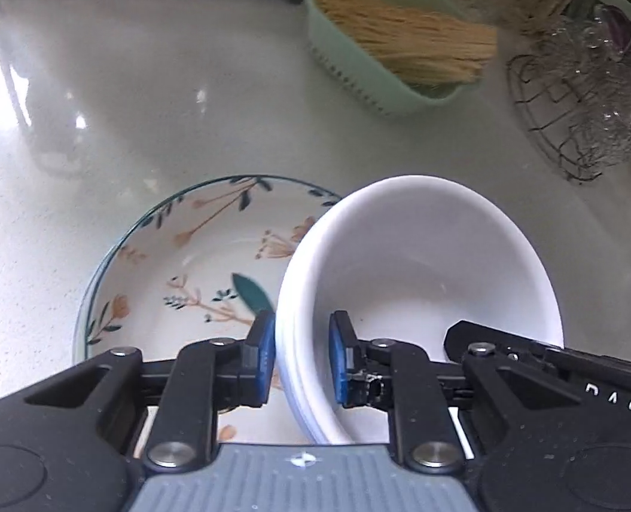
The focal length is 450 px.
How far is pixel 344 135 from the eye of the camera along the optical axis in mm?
333

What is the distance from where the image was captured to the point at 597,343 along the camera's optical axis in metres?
0.38

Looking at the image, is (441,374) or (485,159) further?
(485,159)

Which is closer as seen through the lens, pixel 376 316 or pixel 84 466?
pixel 84 466

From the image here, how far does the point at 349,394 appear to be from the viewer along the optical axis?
11.0 cm

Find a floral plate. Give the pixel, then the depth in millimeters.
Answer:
(186, 273), 234 millimeters

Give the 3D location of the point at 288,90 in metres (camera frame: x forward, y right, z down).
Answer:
(0.327, -0.020, -0.126)

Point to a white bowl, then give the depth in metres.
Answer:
[426,273], 0.191 metres

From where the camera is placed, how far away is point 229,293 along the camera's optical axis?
0.24 m

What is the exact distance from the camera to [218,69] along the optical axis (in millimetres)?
311

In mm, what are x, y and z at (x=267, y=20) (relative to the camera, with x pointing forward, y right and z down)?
(340, -40, -199)

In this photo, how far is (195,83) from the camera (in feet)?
0.98

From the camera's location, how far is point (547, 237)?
15.30 inches

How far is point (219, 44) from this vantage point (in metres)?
0.32

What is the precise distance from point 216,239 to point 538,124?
377 mm

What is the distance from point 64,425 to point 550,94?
21.76 inches

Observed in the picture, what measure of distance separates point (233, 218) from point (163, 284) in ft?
0.18

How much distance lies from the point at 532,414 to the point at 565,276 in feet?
1.23

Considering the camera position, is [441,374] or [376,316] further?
[376,316]
